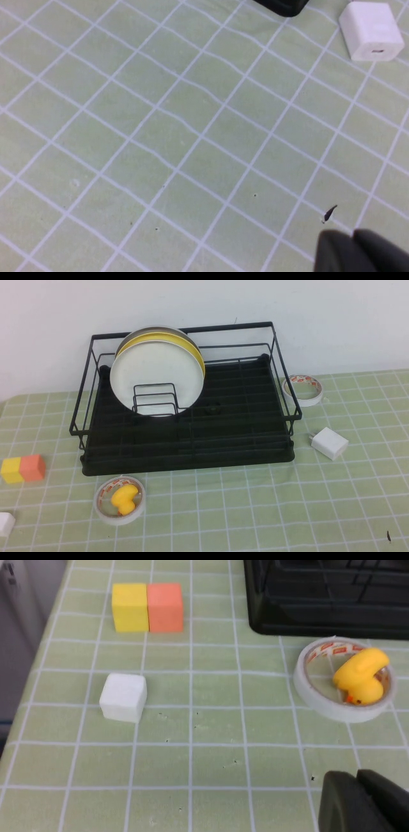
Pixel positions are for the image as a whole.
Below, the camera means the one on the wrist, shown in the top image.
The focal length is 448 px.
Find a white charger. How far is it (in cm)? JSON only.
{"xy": [371, 29], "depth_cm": 44.1}
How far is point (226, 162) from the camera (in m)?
0.379
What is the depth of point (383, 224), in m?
0.376
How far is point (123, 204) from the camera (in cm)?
34.8
